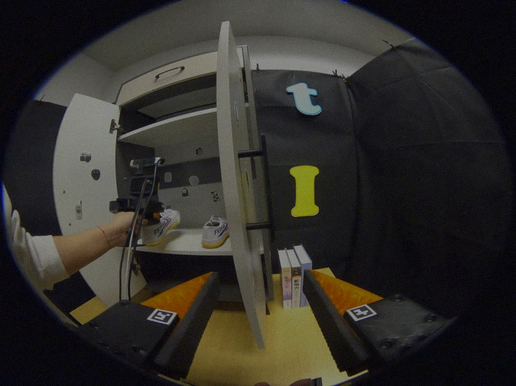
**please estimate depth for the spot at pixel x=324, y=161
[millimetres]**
About 937 mm from the camera.

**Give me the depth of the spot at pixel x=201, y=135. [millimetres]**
Maybe 669 mm.

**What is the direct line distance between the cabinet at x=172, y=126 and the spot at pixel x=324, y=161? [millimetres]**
Roughly 812 mm.

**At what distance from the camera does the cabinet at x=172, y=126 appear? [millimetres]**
It's 491 mm away.

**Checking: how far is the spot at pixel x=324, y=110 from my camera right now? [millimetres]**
Around 904 mm.

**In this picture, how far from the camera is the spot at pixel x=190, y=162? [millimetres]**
Depth: 722 mm.

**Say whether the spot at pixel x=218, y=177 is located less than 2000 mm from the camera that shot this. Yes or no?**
Yes.

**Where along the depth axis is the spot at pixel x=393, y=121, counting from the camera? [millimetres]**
588 mm from the camera.

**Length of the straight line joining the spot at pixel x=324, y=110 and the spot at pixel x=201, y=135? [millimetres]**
It comes to 758 mm.

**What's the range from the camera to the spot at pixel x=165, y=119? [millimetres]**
The depth is 712 mm.

